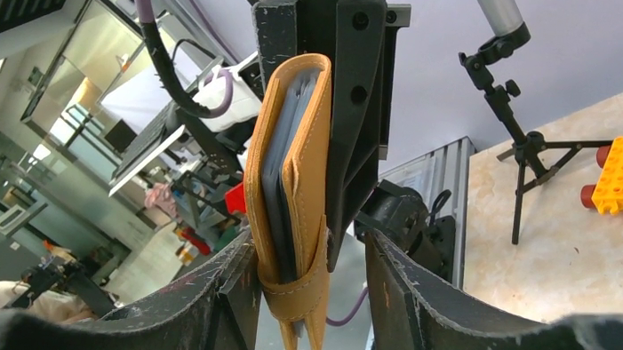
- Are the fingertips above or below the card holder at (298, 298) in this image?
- above
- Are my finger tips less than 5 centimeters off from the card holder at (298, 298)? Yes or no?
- yes
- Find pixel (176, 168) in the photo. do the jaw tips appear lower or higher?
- lower
